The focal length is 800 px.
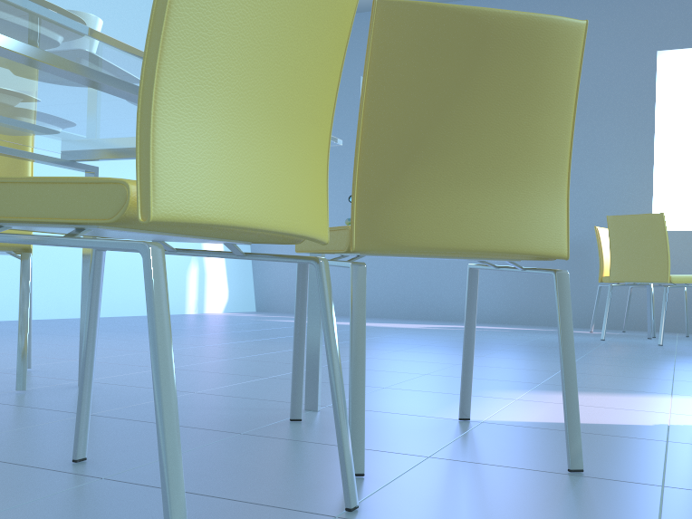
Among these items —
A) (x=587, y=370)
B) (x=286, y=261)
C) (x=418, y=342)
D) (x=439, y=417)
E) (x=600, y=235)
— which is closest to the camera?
(x=286, y=261)

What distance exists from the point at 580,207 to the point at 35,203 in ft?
18.3

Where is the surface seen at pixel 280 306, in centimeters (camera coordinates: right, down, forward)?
(-56, 40, 684)

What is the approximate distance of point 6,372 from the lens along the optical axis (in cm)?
220

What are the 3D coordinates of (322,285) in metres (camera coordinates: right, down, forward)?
(-0.03, 0.03, 1.00)

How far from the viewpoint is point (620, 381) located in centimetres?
253

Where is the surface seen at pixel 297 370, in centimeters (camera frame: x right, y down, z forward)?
(-10, 22, 159)

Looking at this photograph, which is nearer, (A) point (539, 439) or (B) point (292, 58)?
(B) point (292, 58)

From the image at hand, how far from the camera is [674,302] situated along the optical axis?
569 cm

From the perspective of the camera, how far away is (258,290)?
6931 millimetres

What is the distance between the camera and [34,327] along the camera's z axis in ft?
13.2

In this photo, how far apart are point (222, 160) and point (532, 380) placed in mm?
1882

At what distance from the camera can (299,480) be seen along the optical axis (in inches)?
44.5

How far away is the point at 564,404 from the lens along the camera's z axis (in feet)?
4.15

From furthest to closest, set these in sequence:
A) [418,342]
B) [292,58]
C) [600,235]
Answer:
[600,235]
[418,342]
[292,58]

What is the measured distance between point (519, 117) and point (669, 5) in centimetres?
518

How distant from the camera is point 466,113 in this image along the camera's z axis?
4.04 feet

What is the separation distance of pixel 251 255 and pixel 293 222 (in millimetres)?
170

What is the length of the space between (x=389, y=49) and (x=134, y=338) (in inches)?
105

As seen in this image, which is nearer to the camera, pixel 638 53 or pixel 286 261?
pixel 286 261

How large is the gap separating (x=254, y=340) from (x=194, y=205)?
301 cm

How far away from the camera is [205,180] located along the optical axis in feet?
2.47

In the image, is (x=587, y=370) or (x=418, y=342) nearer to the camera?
(x=587, y=370)
